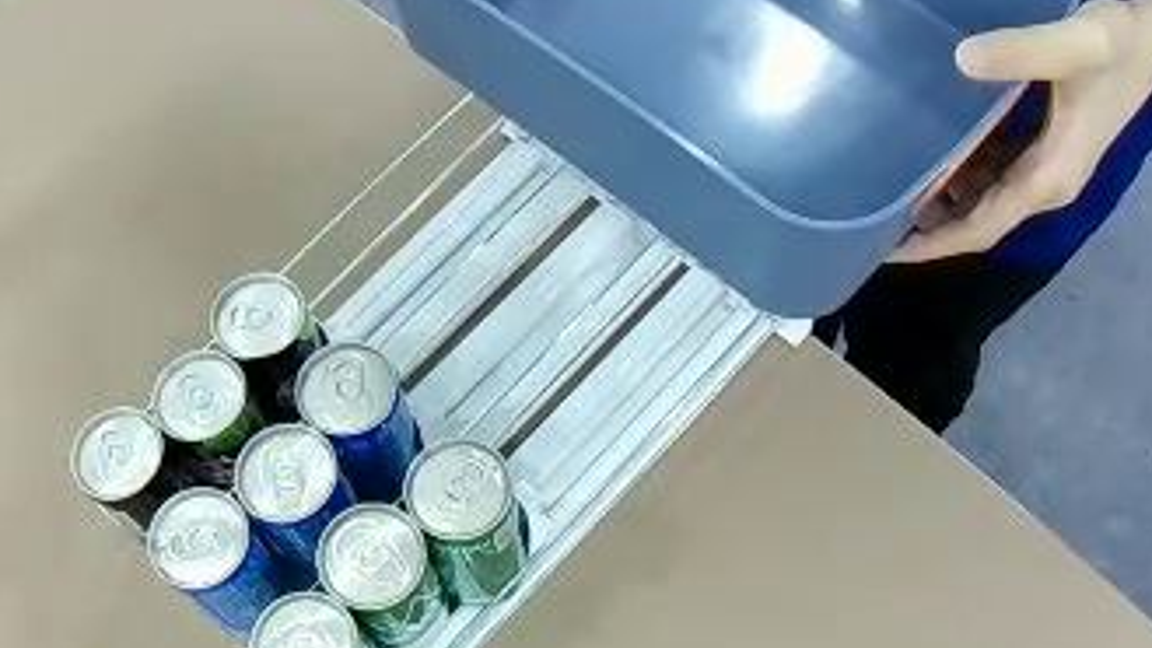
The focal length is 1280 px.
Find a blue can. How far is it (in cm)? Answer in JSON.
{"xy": [348, 383], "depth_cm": 63.1}
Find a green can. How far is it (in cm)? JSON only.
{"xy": [463, 502], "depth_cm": 60.2}
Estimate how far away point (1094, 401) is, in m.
1.618
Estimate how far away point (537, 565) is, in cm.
72.3
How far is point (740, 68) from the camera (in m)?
0.571
